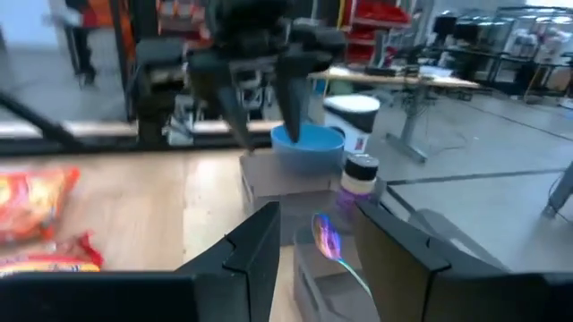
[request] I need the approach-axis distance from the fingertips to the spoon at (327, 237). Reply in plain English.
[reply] To be level with the spoon at (327, 237), the gripper must still advance 18.0 centimeters.
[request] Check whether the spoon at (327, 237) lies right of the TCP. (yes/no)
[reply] yes
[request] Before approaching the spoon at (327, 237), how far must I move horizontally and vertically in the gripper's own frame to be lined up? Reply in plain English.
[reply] To line the gripper up with the spoon at (327, 237) in its own frame, it should move 3.3 centimeters to the right and 13.8 centimeters down.
